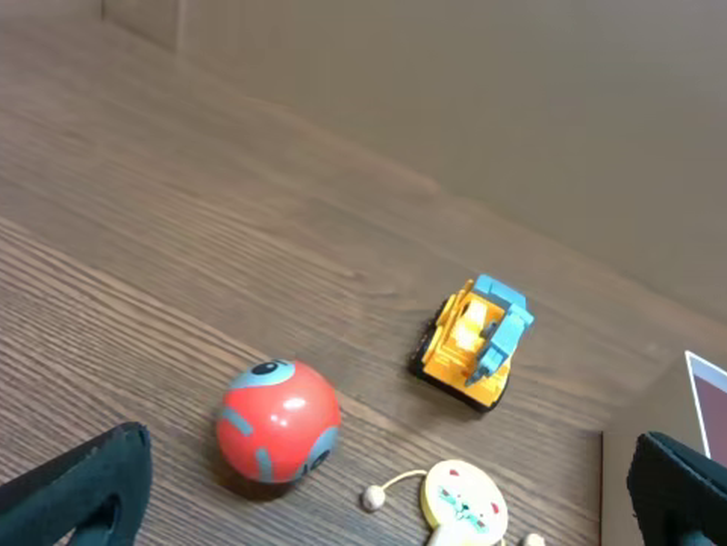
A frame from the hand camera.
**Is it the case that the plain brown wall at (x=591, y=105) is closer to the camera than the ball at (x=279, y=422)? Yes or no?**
no

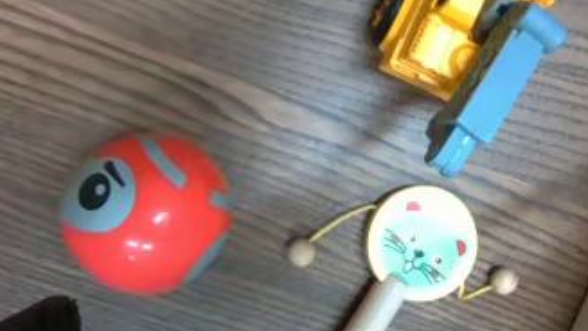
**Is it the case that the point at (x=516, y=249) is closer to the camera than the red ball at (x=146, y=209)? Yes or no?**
no

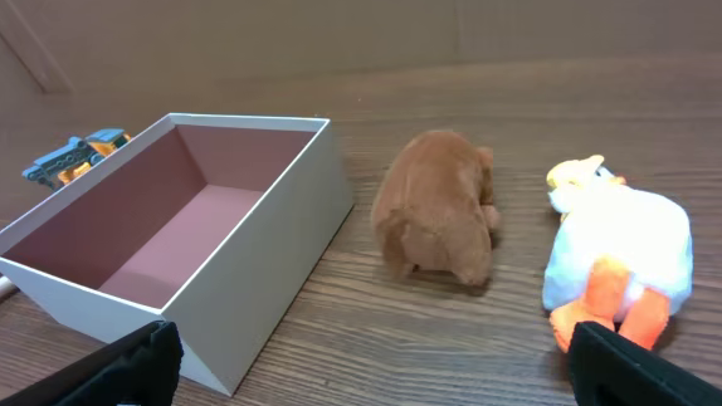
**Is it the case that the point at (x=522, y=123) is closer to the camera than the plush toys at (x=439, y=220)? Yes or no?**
no

